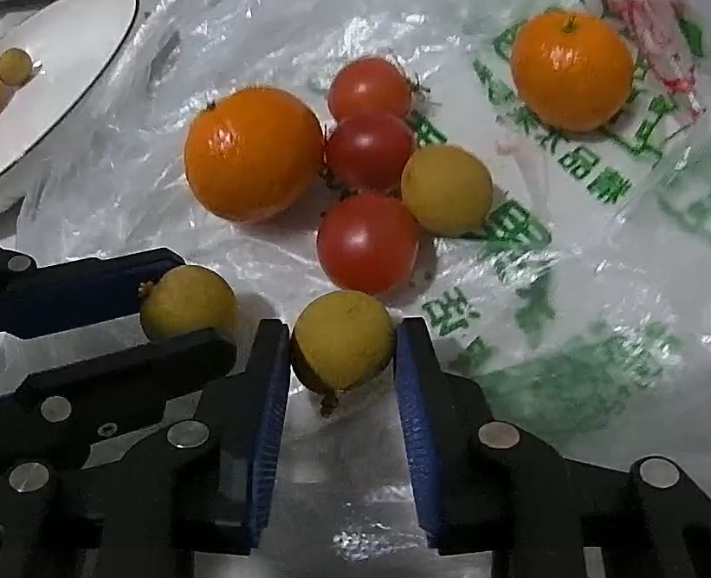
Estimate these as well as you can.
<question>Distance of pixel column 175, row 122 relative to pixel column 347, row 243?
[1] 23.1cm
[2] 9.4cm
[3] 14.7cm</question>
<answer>[2]</answer>
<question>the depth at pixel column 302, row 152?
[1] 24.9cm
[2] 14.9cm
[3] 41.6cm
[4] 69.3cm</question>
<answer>[2]</answer>
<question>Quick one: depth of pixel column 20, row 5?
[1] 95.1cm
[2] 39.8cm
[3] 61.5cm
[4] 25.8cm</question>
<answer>[2]</answer>
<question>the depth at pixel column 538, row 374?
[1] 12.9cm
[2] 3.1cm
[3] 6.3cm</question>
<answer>[1]</answer>
